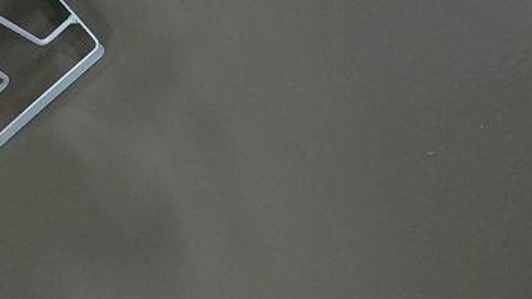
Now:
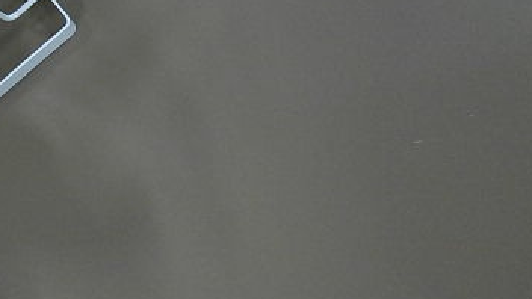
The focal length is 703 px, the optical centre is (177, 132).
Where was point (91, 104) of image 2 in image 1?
[119, 122]
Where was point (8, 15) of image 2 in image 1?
[41, 40]
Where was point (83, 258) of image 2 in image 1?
[113, 266]
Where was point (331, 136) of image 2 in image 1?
[346, 149]
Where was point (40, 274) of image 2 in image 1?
[72, 281]
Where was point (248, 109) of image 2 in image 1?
[267, 124]
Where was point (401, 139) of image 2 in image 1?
[413, 151]
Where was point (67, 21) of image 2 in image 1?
[96, 45]
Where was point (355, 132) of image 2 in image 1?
[369, 144]
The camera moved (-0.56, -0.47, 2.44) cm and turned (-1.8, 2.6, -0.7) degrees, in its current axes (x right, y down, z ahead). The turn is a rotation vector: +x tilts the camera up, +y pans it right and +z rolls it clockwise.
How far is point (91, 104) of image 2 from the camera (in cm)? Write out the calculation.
In image 1: (119, 122)
Lens distortion: small
Corrected for the turn = (119, 122) rotated by (1.8, -2.6, 0.7) degrees = (87, 99)
Shift in y = 99 - 104 = -5 px, too small to triangulate
Depth by eye ≈ 40.4 cm
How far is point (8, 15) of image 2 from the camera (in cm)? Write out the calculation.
In image 1: (41, 40)
Lens distortion: small
Corrected for the turn = (41, 40) rotated by (1.8, -2.6, 0.7) degrees = (8, 15)
Shift in x = 8 - 8 = 0 px, too small to triangulate
Depth by eye ≈ 40.3 cm
